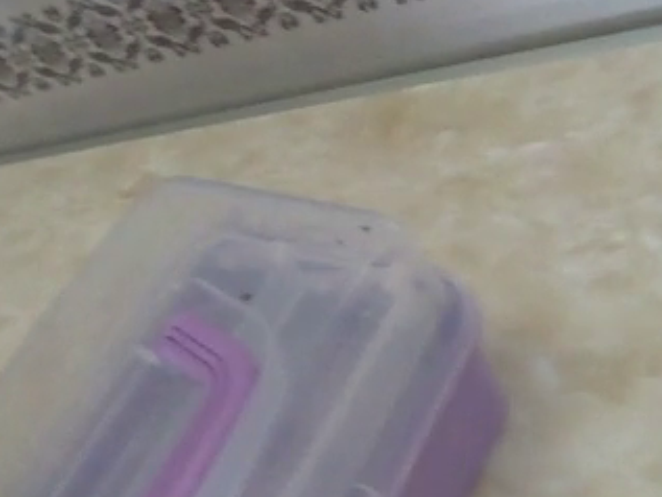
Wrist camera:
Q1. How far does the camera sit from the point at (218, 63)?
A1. 607 mm

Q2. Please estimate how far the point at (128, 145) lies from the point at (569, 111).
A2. 340 mm

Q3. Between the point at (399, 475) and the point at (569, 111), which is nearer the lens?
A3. the point at (399, 475)

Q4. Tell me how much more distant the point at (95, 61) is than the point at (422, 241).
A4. 193 mm

